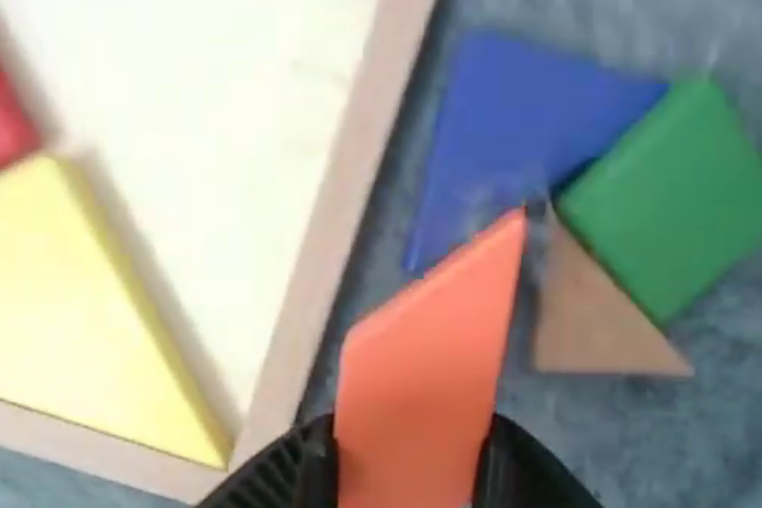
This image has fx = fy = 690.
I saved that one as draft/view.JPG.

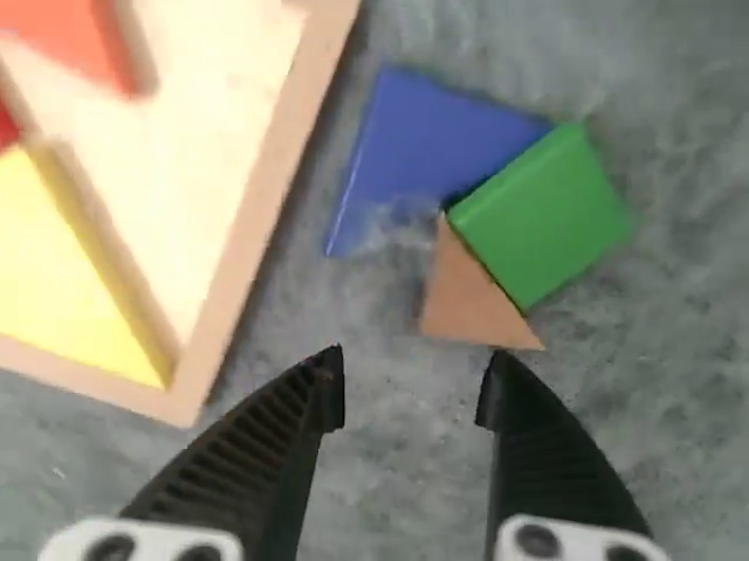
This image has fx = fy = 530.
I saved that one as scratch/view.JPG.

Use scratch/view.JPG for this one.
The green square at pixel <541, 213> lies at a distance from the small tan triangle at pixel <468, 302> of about 29 mm.
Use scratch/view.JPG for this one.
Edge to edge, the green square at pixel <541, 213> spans 36 mm.
